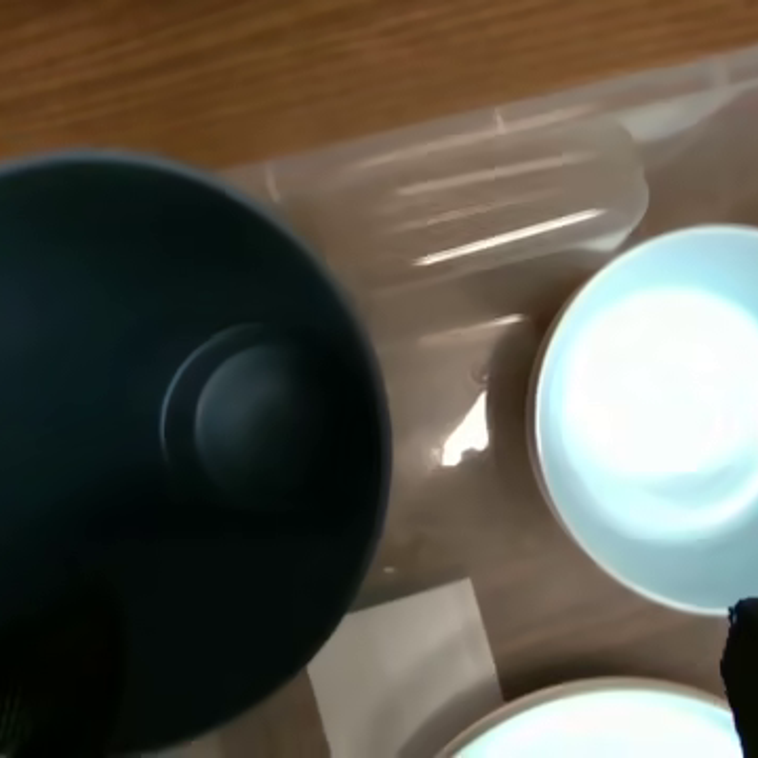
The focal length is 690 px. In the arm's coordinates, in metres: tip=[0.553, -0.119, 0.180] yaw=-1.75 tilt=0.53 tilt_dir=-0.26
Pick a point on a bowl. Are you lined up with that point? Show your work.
Bowl: pixel (723, 411)
Going straight down, the gripper lands at: (404, 496)
Offset right in the picture ~ 0.117 m
Offset up in the picture ~ 0.035 m
Picture right, in the arm's axes = (cos(yaw), sin(yaw)) = (cos(-1.75), sin(-1.75)) = (-0.178, -0.984)
Picture up, in the arm's axes = (-sin(yaw), cos(yaw)) = (0.984, -0.178)
Move = offset right * picture right + offset up * picture up = 0.117 * (-0.178, -0.984) + 0.035 * (0.984, -0.178) = (0.014, -0.121) m
Target = tip + move = (0.553, -0.119) + (0.014, -0.121) = (0.567, -0.240) m
Distance to move = sqrt(0.014**2 + (-0.121)**2) = 0.122 m
Lined up (within 0.02 m)? 0.122 >= 0.02, so no
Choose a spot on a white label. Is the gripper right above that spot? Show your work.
White label: pixel (407, 664)
Going straight down, the gripper lands at: (404, 496)
Offset right in the picture ~ 0.002 m
Offset up in the picture ~ -0.067 m
Picture right, in the arm's axes = (cos(yaw), sin(yaw)) = (cos(-1.75), sin(-1.75)) = (-0.178, -0.984)
Picture up, in the arm's axes = (-sin(yaw), cos(yaw)) = (0.984, -0.178)
Move = offset right * picture right + offset up * picture up = 0.002 * (-0.178, -0.984) + (-0.067) * (0.984, -0.178) = (-0.066, 0.010) m
Target = tip + move = (0.553, -0.119) + (-0.066, 0.010) = (0.487, -0.109) m
Distance to move = sqrt((-0.066)**2 + 0.010**2) = 0.067 m
Lined up (within 0.02 m)? 0.067 >= 0.02, so no
